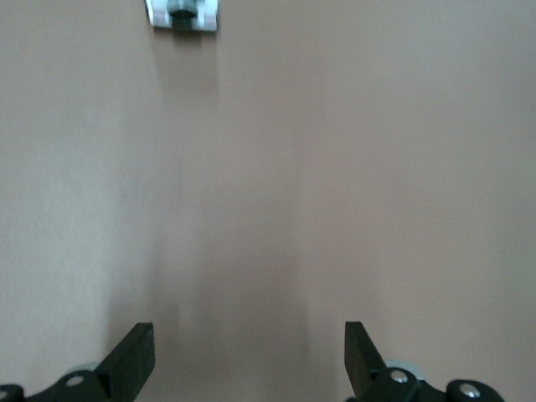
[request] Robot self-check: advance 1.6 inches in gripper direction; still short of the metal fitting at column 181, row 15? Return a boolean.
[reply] true
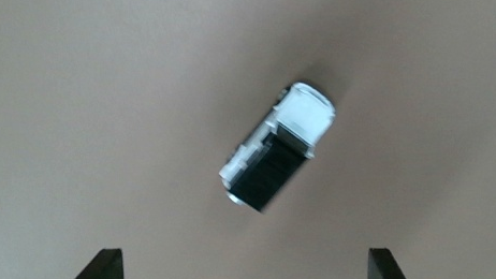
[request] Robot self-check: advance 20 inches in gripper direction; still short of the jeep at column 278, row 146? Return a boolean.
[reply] false
